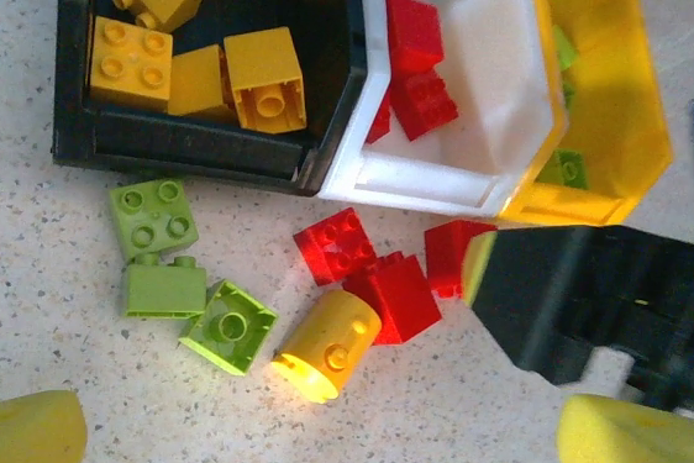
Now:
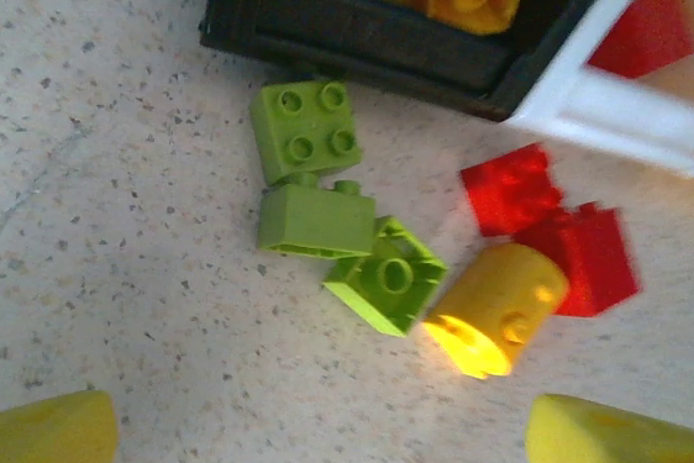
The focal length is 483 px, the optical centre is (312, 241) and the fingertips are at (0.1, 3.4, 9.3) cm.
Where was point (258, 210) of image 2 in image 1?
[119, 285]
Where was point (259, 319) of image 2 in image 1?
[125, 375]
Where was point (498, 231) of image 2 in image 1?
[326, 281]
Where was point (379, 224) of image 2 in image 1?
[216, 286]
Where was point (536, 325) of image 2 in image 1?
[359, 353]
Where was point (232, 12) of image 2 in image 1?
[74, 139]
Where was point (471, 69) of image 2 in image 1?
[275, 160]
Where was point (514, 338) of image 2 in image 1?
[336, 366]
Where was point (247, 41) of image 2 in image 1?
[90, 158]
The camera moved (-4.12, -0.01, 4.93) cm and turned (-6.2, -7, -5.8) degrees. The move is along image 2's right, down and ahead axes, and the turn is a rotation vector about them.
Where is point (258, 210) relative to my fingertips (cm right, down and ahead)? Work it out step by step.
In image 1: (119, 285)
Lens distortion: small
Without the rotation = (119, 285) rotated by (6.2, 7, 5.8) degrees = (184, 216)
Disparity in x = 184 − 258 = -74 px
Pixels from centre = 184 − 312 = -128 px
Depth = (focal length × move right − pixels from centre × move ahead) / disparity = (483 × (-4.12) − (-128) × 4.93) / (-74) = (-1989.96 − (-631.04)) / (-74) = -1358.92 / (-74) = 18.4 cm
Right of the camera = (x − centre x) × depth / focal length = (258 − 312) × 18.4 / 483 = -2.1 cm
Down from the camera = (y − centre y) × depth / focal length = (210 − 241) × 18.4 / 483 = -1.2 cm
Offset = (right, down, depth) − fingertips = (-2.1, -1.2, 18.4) − (0.1, 3.4, 9.3) = (-2.2, -4.6, 9.1) cm
Is that point where the fingertips would close? no
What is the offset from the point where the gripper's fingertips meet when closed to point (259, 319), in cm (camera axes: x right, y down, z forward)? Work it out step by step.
In image 1: (125, 375)
Lens distortion: small
Without the rotation = (125, 375) rotated by (6.2, 7, 5.8) degrees = (184, 301)
Disparity in x = 184 − 259 = -75 px
Pixels from centre = 184 − 312 = -128 px
Depth = (focal length × move right − pixels from centre × move ahead) / disparity = (483 × (-4.12) − (-128) × 4.93) / (-75) = (-1989.96 − (-631.04)) / (-75) = -1358.92 / (-75) = 18.1 cm
Right of the camera = (x − centre x) × depth / focal length = (259 − 312) × 18.1 / 483 = -2.0 cm
Down from the camera = (y − centre y) × depth / focal length = (319 − 241) × 18.1 / 483 = 2.9 cm
Offset = (right, down, depth) − fingertips = (-2.0, 2.9, 18.1) − (0.1, 3.4, 9.3) = (-2.1, -0.5, 8.8) cm
Is that point where the fingertips would close? no
